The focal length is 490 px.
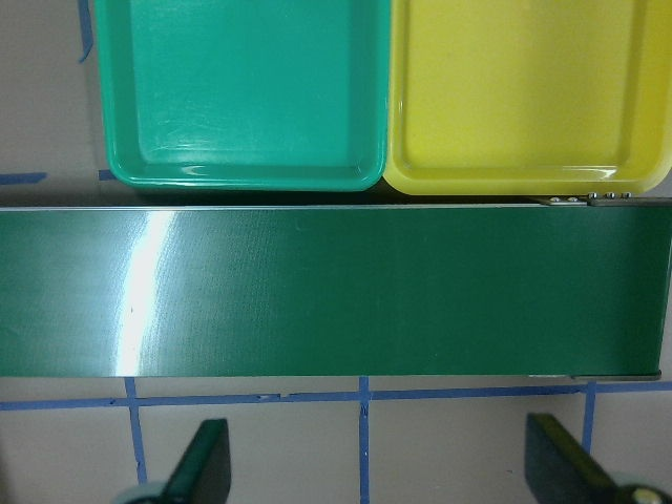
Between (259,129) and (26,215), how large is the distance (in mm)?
211

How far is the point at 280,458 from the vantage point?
1.736ft

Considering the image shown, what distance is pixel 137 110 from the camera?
0.45m

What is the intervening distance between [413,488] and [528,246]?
0.996 feet

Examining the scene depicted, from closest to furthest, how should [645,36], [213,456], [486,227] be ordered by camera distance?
1. [213,456]
2. [486,227]
3. [645,36]

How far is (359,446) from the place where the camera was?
1.723 feet

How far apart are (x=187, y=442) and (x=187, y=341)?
161 millimetres

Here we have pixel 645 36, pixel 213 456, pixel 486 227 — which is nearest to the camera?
pixel 213 456

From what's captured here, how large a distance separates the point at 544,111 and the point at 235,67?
0.29 meters

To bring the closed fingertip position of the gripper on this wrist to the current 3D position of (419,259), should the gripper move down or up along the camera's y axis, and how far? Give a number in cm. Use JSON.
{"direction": "up", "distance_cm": 5.1}

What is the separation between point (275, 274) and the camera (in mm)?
417

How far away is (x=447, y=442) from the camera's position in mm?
524

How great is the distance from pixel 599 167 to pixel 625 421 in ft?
0.90

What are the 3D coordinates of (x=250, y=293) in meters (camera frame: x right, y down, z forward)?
(-0.076, 0.036, 0.421)

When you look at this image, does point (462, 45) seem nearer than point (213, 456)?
No

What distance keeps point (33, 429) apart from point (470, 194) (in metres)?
0.52

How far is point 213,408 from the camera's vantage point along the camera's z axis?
51.7 centimetres

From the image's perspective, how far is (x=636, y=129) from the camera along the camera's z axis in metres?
0.45

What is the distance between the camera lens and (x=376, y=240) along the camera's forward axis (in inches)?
16.14

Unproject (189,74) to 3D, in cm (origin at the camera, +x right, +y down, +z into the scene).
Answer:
(-13.5, -16.2, 44.5)

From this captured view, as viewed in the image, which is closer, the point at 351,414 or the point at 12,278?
the point at 12,278

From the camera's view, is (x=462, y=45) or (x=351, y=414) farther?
(x=351, y=414)

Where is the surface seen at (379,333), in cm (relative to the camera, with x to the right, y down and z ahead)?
(3.6, 7.1, 42.7)

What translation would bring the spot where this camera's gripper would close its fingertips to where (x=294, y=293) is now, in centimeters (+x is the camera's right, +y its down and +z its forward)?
(-4.9, -2.2, 26.1)

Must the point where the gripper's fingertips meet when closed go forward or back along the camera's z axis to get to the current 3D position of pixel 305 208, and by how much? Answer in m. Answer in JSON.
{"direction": "forward", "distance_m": 0.245}

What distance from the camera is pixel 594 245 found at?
0.41m

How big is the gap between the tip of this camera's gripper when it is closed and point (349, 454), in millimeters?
401
